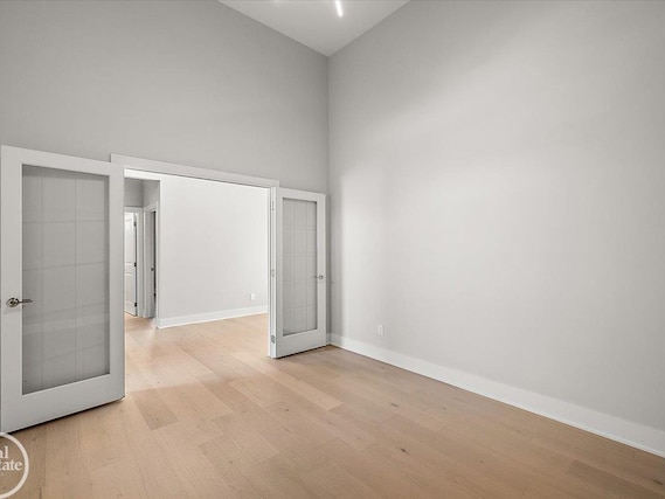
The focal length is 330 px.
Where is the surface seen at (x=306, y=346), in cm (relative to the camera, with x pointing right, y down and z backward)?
(-34, 131, -443)

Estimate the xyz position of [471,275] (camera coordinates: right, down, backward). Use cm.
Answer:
(136, 25, -317)

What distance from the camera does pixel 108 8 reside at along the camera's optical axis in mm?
3004

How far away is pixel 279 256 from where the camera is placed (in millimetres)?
4183

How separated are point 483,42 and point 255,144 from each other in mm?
2632

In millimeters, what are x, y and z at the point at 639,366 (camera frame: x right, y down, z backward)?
(2166, 823, -2280)

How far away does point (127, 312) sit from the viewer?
698cm

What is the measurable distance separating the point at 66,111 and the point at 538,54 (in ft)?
13.1

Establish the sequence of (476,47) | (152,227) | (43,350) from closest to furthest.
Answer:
(43,350), (476,47), (152,227)

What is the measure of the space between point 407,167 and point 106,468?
366cm

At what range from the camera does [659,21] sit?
2189mm

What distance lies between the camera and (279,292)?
4159 millimetres

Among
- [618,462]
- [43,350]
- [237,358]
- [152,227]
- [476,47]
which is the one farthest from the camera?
[152,227]

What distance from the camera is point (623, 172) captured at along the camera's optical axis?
233 centimetres

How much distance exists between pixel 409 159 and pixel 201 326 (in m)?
4.57

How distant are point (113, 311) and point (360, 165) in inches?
125

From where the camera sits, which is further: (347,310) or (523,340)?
(347,310)

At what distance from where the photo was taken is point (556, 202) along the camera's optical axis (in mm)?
2631

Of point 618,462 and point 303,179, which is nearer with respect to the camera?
point 618,462

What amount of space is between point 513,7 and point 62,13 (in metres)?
3.89

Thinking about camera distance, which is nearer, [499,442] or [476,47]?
[499,442]

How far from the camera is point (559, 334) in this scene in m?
2.64

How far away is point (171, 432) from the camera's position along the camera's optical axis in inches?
96.9
